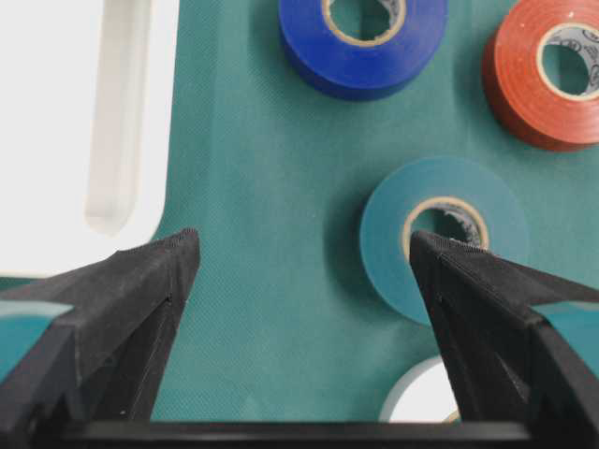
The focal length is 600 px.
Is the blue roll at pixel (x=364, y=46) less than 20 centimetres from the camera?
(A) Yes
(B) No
(B) No
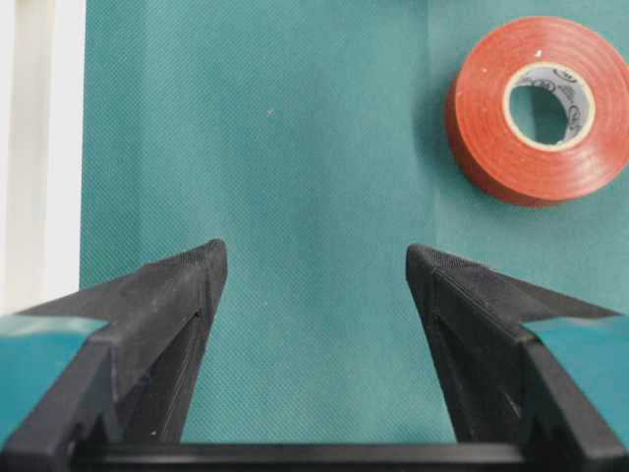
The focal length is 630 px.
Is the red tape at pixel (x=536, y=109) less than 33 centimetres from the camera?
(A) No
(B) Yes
(B) Yes
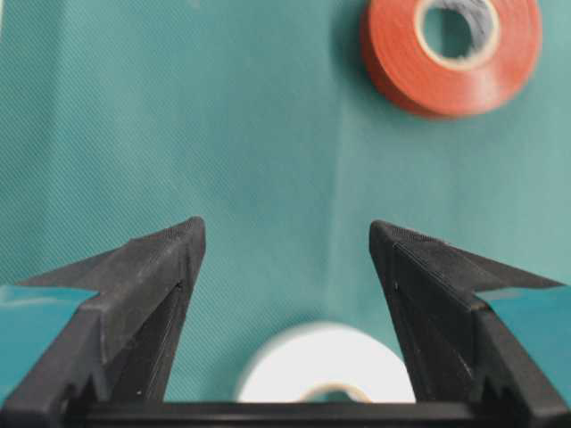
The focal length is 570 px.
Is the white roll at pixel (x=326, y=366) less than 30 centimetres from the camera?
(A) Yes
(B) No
(A) Yes
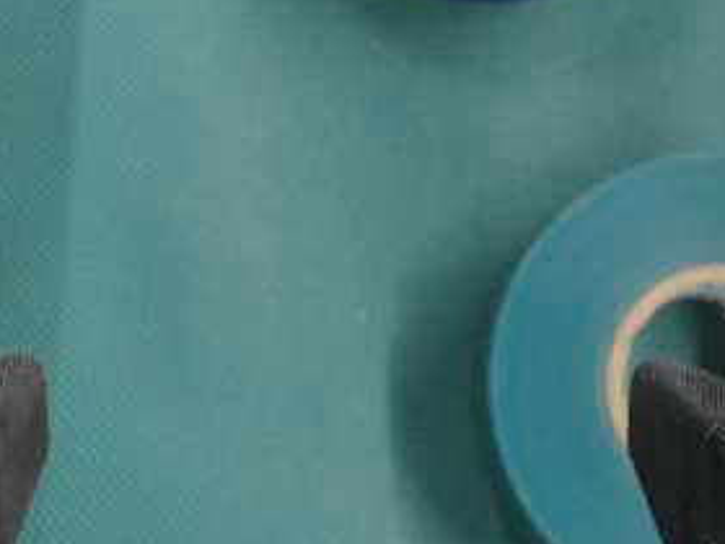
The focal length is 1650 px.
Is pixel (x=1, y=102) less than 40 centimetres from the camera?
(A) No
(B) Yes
(B) Yes
